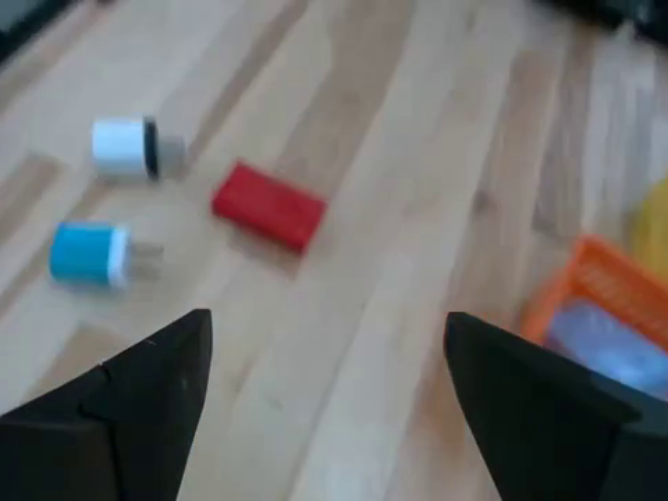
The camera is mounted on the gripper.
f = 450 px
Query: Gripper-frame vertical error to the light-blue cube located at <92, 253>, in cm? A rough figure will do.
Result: The up/down offset of the light-blue cube located at <92, 253> from the tool axis, in the gripper's own frame, is 2 cm down.
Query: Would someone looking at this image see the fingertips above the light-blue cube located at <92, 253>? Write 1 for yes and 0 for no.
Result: 0.
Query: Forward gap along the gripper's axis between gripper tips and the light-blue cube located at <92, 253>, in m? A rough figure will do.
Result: 0.11 m from the fingertips.
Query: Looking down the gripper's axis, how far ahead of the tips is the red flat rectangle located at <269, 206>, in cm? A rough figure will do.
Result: Approximately 16 cm.
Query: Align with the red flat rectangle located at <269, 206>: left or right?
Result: Left, I think.
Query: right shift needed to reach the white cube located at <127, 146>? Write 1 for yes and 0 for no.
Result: 0
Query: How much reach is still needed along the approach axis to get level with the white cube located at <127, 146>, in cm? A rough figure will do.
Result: 16 cm along the approach axis.
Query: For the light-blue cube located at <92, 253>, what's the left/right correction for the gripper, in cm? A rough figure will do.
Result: Roughly 11 cm left for the light-blue cube located at <92, 253>.
